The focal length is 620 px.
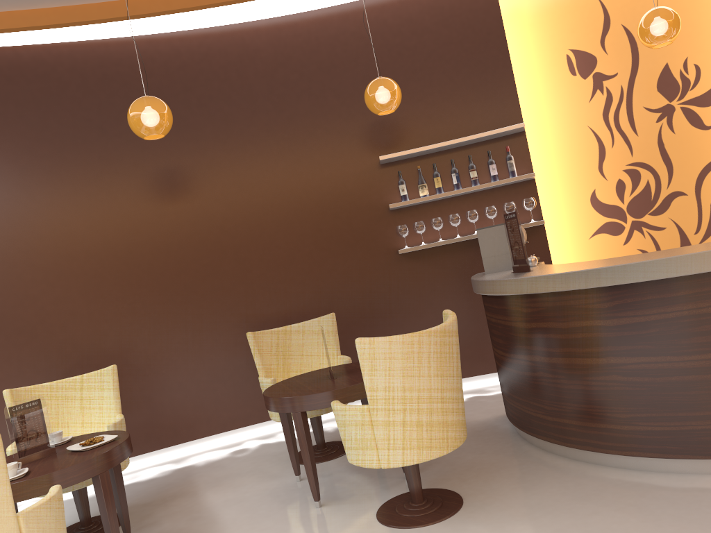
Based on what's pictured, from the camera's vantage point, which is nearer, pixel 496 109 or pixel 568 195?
pixel 496 109

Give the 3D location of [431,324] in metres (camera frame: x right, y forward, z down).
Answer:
(0.72, 5.83, 0.55)

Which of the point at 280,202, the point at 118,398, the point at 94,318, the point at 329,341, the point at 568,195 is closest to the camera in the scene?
the point at 118,398

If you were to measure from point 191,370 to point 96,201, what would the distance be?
1715 mm

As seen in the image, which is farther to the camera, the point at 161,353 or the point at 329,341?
the point at 161,353

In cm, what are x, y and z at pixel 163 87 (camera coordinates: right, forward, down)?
(-176, 563, -164)

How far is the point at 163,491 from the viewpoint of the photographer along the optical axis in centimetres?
459

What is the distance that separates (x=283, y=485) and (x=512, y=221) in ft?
7.64

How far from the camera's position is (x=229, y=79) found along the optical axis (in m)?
5.75

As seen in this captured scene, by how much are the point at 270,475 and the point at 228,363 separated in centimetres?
147

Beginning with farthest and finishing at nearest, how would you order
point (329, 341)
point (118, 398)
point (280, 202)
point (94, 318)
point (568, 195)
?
point (568, 195), point (280, 202), point (94, 318), point (329, 341), point (118, 398)

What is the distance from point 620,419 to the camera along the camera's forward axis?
3.24 metres

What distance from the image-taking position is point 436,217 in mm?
5799

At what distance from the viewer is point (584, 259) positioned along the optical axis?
6.22 meters

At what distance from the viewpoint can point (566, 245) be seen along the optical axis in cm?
628

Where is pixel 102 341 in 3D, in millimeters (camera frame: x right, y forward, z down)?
(-2212, 5382, 652)

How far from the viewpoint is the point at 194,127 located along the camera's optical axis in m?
5.67

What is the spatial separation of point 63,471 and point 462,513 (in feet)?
6.57

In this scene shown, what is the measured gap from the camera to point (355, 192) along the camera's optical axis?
5833mm

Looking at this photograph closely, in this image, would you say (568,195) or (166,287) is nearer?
(166,287)

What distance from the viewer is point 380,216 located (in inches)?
230

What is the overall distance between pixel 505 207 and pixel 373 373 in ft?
9.96

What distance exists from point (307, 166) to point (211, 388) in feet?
7.36
